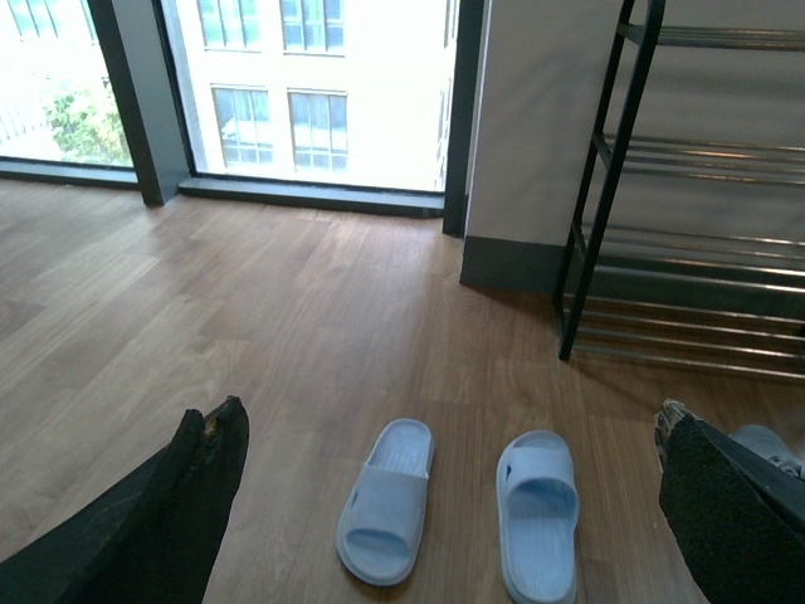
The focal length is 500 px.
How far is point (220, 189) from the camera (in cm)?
152.4
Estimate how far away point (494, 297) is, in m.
1.039
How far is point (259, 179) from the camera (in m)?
1.597
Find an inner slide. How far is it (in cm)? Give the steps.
Position in the image: (540, 514)
Edge pixels: (498, 517), (577, 517)
Span in the image = 577 - 498 = 79 px
Physical span: about 9.1 cm
Distance from the camera = focal length * physical span / span in the image = 500 * 9.1 / 79 = 57.6 cm
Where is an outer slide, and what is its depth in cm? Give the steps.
Position in the image: (386, 501)
Edge pixels: (350, 493), (425, 508)
Span in the image = sqrt((425 - 350)^2 + (508 - 493)^2) = 76 px
Physical span: about 9.3 cm
Distance from the camera = focal length * physical span / span in the image = 500 * 9.3 / 76 = 61.2 cm
